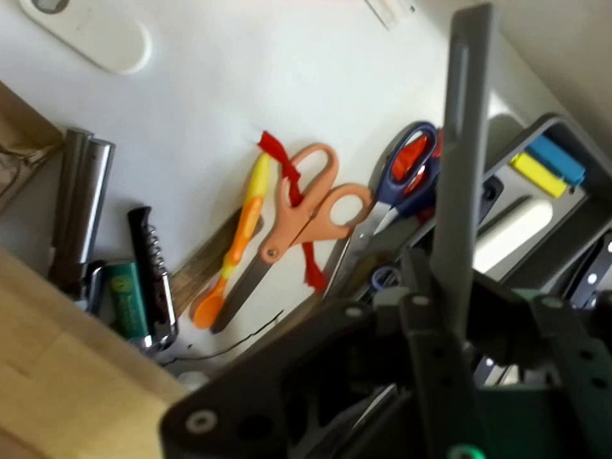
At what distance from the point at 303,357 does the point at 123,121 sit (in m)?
0.350

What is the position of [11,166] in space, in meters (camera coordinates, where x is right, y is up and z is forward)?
(-0.214, 0.046, 0.363)

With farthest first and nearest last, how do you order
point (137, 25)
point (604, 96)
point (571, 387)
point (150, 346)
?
1. point (150, 346)
2. point (137, 25)
3. point (604, 96)
4. point (571, 387)

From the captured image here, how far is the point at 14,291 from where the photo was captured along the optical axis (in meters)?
0.226

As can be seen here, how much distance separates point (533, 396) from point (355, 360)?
4.4cm

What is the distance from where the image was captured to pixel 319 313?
120 millimetres

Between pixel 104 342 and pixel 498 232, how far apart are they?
303 millimetres

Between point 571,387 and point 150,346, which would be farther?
point 150,346

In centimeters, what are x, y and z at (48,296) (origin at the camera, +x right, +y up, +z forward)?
(-12.3, -3.2, 23.6)

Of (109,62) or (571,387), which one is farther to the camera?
(109,62)

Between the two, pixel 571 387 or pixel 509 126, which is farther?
pixel 509 126

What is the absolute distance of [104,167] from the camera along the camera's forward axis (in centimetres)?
37.9

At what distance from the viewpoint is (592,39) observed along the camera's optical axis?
0.285 meters

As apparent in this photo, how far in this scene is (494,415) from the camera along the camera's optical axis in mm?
85

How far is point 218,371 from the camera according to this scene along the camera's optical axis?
442 mm

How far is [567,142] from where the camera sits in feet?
1.164

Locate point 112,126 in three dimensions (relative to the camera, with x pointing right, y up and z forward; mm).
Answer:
(-157, 84, 399)

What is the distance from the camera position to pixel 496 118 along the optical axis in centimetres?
39.3

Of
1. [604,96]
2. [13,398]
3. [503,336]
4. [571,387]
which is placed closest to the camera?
[571,387]

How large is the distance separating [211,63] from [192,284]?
0.188 m

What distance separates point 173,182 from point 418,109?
217mm

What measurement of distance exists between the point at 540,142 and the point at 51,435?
1.240 ft

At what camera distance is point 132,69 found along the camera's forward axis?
383mm
